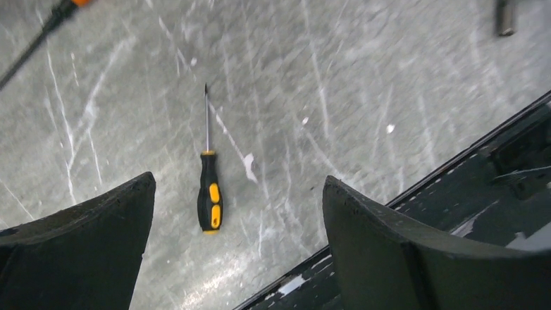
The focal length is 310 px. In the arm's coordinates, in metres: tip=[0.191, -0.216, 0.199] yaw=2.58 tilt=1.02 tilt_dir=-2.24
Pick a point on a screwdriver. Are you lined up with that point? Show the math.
Screwdriver: at (208, 199)
Spot straight below the gripper: (219, 181)
Gap right in the image: about -0.010 m
Gap up in the image: about -0.017 m
Image right, in the arm's axes = (cos(yaw), sin(yaw)) = (cos(2.58), sin(2.58)) = (-0.846, 0.533)
Image up, in the arm's axes = (-sin(yaw), cos(yaw)) = (-0.533, -0.846)
Move = gap right * image right + gap up * image up = -0.010 * (-0.846, 0.533) + (-0.017) * (-0.533, -0.846) = (0.018, 0.009) m
Goal = tip + move = (0.191, -0.216) + (0.018, 0.009) = (0.209, -0.207) m
Distance to move = sqrt(0.018^2 + 0.009^2) = 0.02012 m
Lined up (within 0.02 m)? 0.02012 >= 0.02, so no
